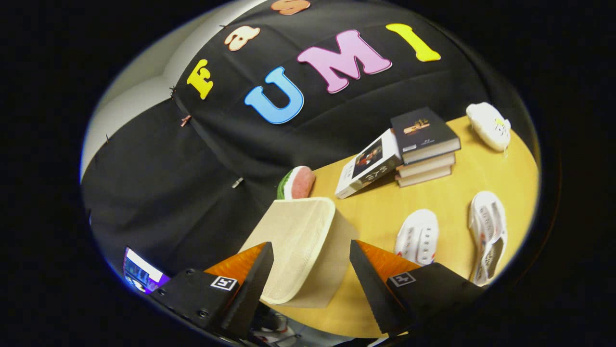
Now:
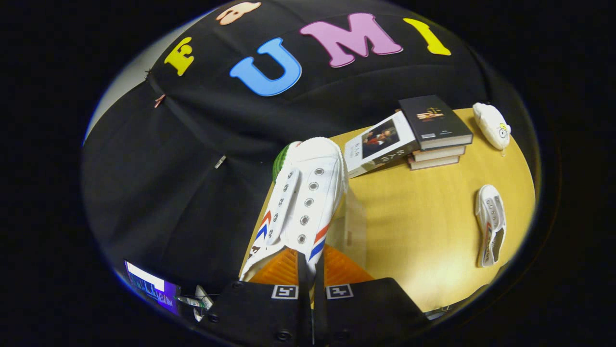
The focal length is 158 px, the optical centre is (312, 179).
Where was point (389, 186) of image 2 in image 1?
[377, 204]
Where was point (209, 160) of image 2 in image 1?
[227, 180]
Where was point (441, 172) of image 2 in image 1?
[431, 186]
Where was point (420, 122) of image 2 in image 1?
[405, 136]
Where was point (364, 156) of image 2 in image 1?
[353, 176]
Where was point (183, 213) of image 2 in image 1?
[196, 223]
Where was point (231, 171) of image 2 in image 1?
[247, 192]
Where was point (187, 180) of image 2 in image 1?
[204, 195]
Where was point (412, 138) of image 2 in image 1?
[394, 153]
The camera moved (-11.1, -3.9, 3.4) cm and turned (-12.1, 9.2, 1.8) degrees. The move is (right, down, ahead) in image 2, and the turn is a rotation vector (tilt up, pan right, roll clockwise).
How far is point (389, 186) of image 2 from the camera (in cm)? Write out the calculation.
In image 1: (377, 204)
Lens distortion: too large to triangulate
Estimated depth ≈ 42.9 cm
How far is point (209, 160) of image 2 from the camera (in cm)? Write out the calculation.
In image 1: (227, 180)
Lens distortion: too large to triangulate
Estimated depth ≈ 88.5 cm
